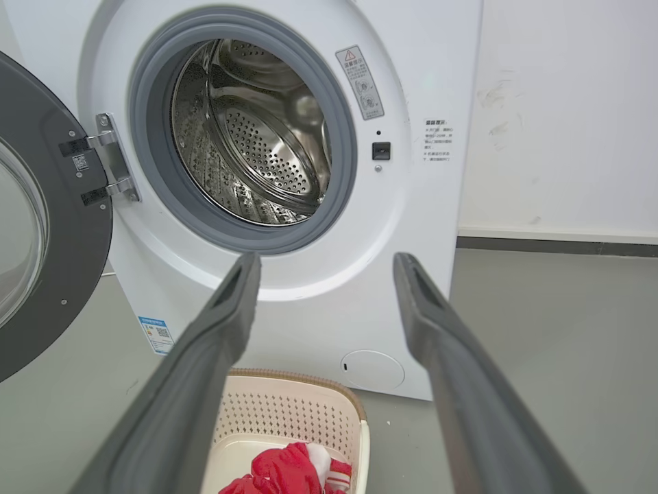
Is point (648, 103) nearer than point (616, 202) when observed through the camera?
Yes

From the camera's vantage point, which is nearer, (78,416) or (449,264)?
(449,264)

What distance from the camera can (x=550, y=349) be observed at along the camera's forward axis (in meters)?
0.733

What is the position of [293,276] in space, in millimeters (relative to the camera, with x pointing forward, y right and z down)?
(561, -60, 49)

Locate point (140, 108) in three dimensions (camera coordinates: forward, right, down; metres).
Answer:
(0.475, -0.272, -0.200)

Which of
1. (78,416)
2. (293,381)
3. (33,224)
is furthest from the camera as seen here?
(78,416)

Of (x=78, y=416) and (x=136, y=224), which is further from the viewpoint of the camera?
(x=78, y=416)

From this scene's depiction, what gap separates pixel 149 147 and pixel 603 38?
3.221 feet

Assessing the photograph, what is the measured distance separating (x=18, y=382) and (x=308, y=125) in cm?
93.2

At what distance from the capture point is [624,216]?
0.932 meters

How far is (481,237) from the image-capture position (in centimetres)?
104.8

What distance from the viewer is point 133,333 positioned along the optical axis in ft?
2.917

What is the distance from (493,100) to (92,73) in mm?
866

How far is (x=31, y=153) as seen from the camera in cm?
41.4

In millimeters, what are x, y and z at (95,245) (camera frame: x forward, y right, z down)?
(506, -359, -2)

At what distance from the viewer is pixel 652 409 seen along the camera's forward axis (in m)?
0.596

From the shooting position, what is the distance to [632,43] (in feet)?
2.429

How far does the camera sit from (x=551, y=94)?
0.829 m

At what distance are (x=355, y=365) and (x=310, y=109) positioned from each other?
0.576 metres

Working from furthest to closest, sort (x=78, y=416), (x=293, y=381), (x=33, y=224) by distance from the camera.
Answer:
(x=78, y=416)
(x=293, y=381)
(x=33, y=224)

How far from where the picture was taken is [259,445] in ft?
1.949

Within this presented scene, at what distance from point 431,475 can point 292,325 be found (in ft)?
1.082

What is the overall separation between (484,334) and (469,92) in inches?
23.77
